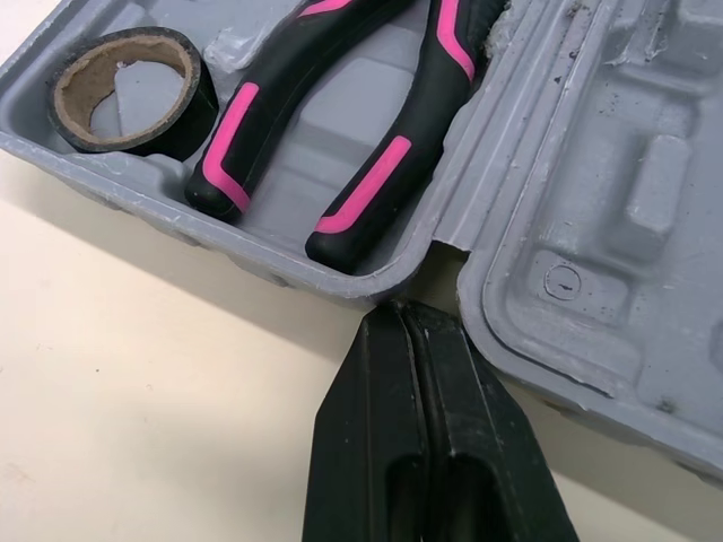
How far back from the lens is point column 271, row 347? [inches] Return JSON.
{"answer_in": 3.9}
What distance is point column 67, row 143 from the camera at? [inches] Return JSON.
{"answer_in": 4.5}
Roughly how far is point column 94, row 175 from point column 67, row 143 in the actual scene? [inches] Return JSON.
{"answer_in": 1.0}
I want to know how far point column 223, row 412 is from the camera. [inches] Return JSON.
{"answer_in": 3.8}
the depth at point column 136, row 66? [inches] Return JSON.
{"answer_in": 4.9}
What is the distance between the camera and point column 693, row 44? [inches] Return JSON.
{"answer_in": 4.1}
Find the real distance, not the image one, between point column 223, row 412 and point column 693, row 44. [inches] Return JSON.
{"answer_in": 5.5}
